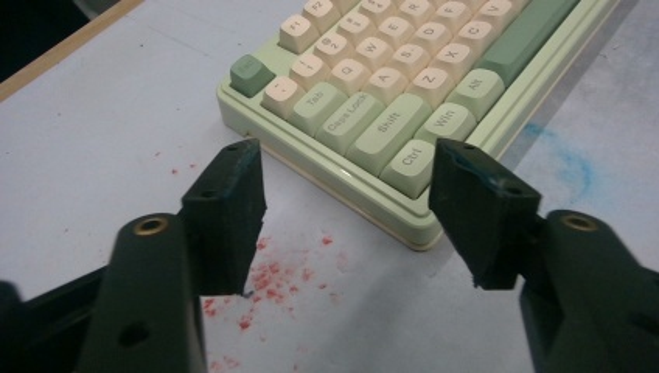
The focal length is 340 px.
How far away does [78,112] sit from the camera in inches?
10.43

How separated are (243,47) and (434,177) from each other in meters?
0.21

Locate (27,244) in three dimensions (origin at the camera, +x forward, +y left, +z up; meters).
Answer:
(0.200, 0.180, -0.035)

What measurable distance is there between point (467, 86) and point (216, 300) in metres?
0.15

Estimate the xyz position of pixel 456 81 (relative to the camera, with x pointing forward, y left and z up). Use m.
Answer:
(0.155, -0.059, 0.048)

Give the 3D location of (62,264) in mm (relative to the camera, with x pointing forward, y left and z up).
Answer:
(185, 147, -44)

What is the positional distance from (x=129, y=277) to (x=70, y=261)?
16.5cm

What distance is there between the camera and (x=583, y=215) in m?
0.08

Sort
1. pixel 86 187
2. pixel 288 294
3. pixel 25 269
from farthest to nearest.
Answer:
pixel 86 187 → pixel 25 269 → pixel 288 294

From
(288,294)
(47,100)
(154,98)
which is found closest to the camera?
(288,294)

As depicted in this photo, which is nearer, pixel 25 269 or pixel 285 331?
pixel 285 331

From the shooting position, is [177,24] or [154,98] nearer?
[154,98]

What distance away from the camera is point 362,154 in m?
0.14

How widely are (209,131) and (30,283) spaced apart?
12.9 centimetres

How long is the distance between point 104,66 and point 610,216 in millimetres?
369

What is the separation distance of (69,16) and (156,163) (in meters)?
1.53

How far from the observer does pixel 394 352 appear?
0.411 ft

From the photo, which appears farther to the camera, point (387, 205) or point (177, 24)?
point (177, 24)

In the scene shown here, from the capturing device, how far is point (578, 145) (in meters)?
0.15

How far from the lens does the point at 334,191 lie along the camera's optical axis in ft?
0.54

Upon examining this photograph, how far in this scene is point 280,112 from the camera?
0.548 ft

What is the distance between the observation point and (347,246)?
0.499ft

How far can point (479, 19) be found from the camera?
0.17m
